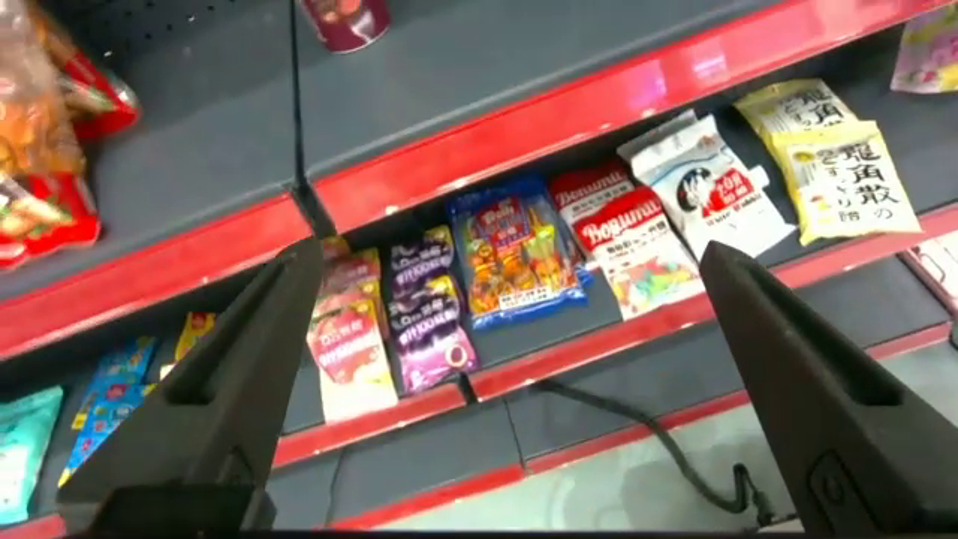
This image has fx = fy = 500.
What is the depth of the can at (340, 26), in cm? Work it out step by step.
Real size: about 5.8 cm
Opposite edges: (315, 26), (386, 26)
Size in pixels = 386 - 315 = 71 px
Depth = focal length * real size / size in pixels = 500 * 5.8 / 71 = 40.8 cm
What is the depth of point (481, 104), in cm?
33.2
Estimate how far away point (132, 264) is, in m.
0.360
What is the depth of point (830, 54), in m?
0.761
